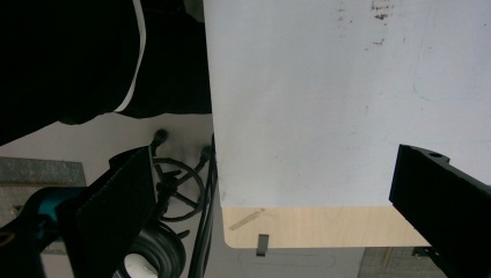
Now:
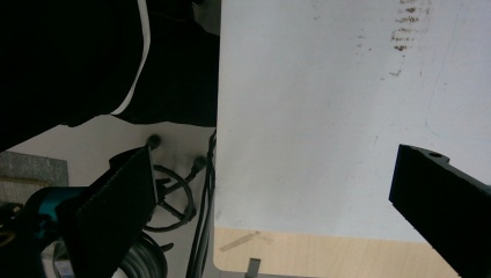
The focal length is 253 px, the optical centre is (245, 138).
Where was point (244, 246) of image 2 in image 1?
[252, 223]
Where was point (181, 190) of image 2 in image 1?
[192, 180]
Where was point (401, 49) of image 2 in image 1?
[382, 17]
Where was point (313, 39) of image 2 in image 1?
[294, 18]
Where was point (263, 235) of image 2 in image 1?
[268, 212]
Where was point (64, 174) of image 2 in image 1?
[80, 175]
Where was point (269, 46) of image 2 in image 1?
[253, 30]
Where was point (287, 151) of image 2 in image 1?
[282, 129]
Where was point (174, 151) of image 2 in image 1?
[181, 143]
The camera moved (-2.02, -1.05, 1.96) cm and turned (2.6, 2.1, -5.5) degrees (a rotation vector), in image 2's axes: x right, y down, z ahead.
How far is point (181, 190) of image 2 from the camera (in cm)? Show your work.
Same point in image 1: (192, 180)
Lens distortion: small
Corrected for the turn = (192, 180) rotated by (-2.6, -2.1, 5.5) degrees = (177, 186)
Disparity in x = 177 − 181 = -4 px, too small to triangulate
Depth by eye ≈ 114.7 cm
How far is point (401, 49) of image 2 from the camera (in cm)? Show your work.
Same point in image 1: (382, 17)
Lens distortion: small
Corrected for the turn = (382, 17) rotated by (-2.6, -2.1, 5.5) degrees = (378, 46)
Disparity in x = 378 − 401 = -23 px
Pixels from centre = 378 − 245 = 133 px
Depth = (focal length × move right − pixels from centre × move ahead) / disparity = (253 × (-2.02) − 133 × 1.96) / (-23) = (-511.06 − 260.68) / (-23) = -771.74 / (-23) = 33.6 cm
